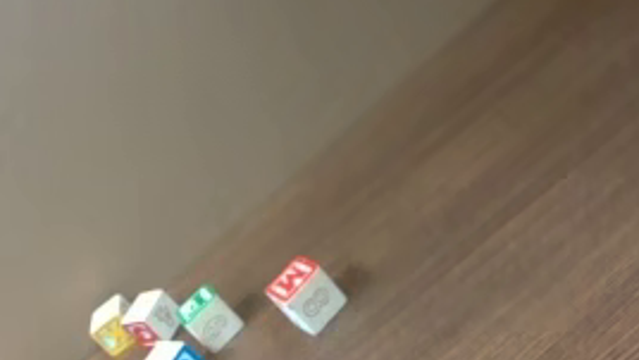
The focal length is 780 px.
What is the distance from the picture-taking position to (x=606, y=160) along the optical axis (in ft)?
1.388

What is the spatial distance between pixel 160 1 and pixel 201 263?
0.708 feet

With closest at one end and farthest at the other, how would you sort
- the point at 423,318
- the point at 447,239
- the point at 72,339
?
the point at 423,318, the point at 447,239, the point at 72,339

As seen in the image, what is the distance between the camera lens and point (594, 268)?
14.53 inches

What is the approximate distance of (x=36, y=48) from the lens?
0.559 meters

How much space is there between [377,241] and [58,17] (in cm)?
28.7

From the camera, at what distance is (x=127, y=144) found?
23.75 inches

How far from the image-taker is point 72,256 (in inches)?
24.14

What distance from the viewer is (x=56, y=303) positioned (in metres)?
0.619

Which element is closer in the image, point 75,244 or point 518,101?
point 518,101

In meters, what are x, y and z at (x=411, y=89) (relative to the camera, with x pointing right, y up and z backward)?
(0.075, 0.076, -0.648)

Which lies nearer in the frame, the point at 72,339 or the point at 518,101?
the point at 518,101

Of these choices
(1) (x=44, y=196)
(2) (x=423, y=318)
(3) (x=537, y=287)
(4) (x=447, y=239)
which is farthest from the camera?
(1) (x=44, y=196)

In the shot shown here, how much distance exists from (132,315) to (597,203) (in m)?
0.339

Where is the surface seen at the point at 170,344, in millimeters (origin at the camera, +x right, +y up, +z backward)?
(-97, -106, -498)

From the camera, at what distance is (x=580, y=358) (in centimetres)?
33.5

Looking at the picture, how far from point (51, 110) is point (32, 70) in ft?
0.111

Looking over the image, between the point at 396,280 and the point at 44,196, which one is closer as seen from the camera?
the point at 396,280

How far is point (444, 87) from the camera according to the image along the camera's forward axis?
609mm

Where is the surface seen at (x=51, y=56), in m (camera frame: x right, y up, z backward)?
(-0.202, 0.093, -0.564)

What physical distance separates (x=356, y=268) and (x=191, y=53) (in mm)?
226

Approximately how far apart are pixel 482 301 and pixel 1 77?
380mm

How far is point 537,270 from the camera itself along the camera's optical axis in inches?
15.38
